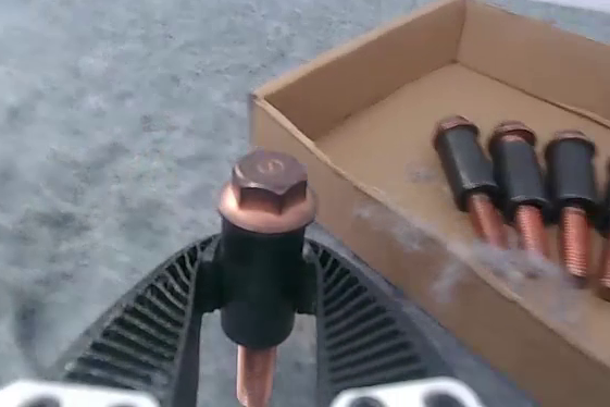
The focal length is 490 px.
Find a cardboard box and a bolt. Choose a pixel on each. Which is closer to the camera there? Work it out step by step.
Cardboard box: at (358, 112), depth ≈ 24.0 cm
Bolt: at (467, 164), depth ≈ 19.0 cm
Compare the depths: 19.0 < 24.0
Answer: bolt
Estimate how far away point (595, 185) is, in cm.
18.6
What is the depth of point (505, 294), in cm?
13.7
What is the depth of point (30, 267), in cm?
17.6
